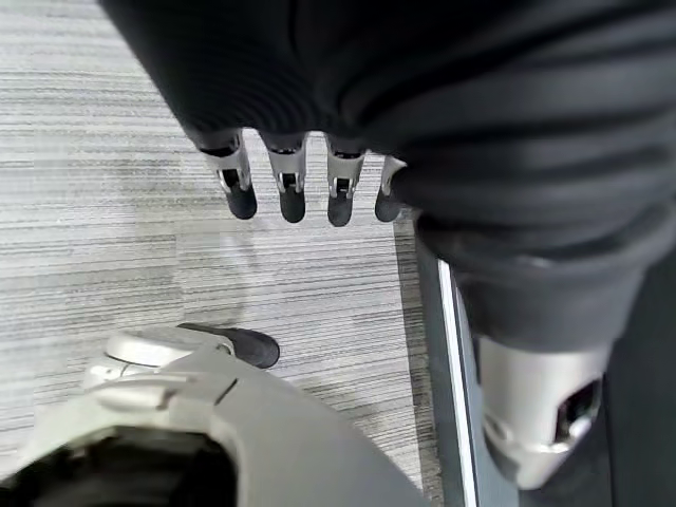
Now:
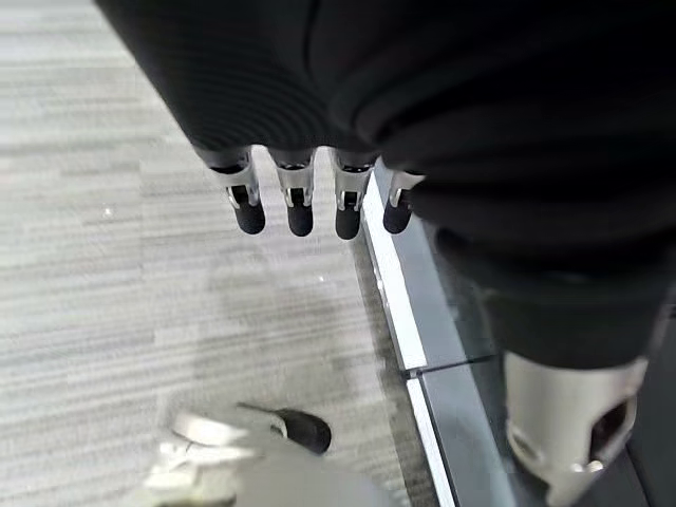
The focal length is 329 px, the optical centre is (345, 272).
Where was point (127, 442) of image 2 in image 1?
[156, 195]
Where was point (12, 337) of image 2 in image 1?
[21, 77]
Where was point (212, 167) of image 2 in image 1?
on the gripper
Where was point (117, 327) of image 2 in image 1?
[133, 82]
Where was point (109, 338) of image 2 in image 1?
[125, 92]
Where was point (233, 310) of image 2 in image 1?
hidden
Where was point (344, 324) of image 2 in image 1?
hidden
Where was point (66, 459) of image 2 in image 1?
[96, 203]
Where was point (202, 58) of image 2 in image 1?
on the gripper
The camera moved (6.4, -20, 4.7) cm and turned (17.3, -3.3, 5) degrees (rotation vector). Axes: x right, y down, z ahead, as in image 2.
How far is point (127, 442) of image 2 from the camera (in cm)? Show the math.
Match in image 1: (156, 195)
Lens distortion: small
With the camera's turn undone = (156, 195) rotated by (-17.3, 3.3, -5) degrees = (182, 312)
Shift in y = 312 - 442 = -130 px
Pixels from centre = 312 - 272 = 40 px
Depth = (focal length * move down - pixels from centre * move ahead) / shift = (329 * (-20) - 40 * 4.7) / (-130) = (-6580 - 188) / (-130) = -6768 / (-130) = 52.1 cm
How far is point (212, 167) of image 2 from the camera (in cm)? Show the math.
Match in image 1: it moves with the camera, so can't triangulate
Depth: about 11.0 cm
